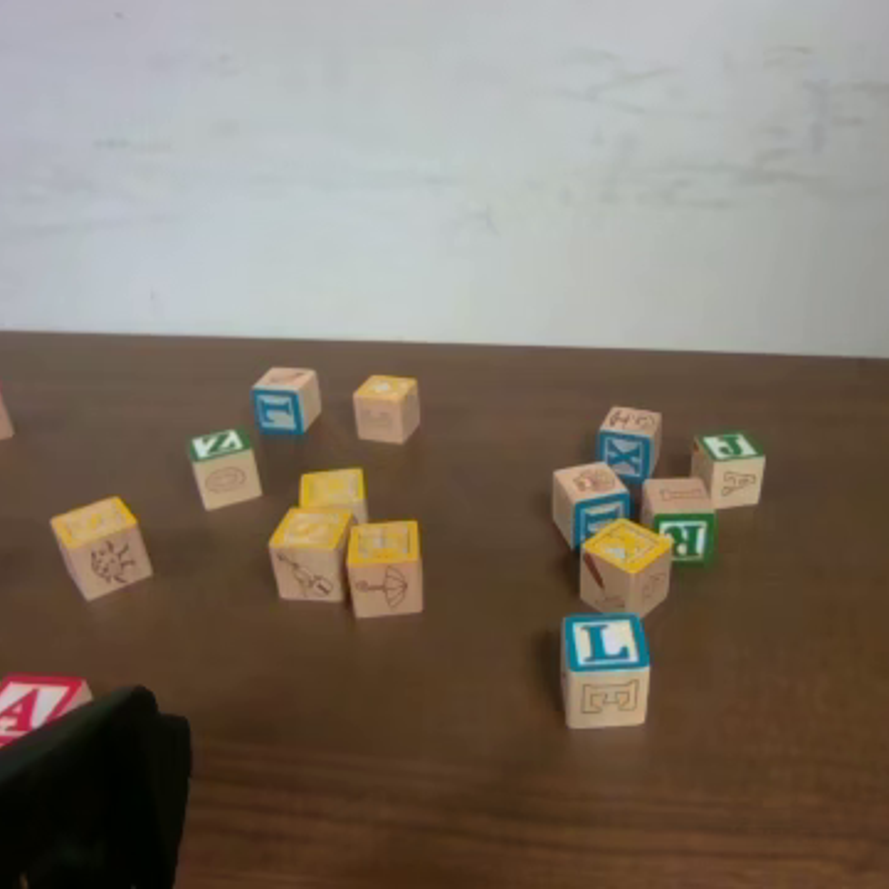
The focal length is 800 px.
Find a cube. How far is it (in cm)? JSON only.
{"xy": [606, 665], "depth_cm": 29.3}
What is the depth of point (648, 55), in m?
0.52
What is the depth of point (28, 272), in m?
0.62
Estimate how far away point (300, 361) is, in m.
0.60
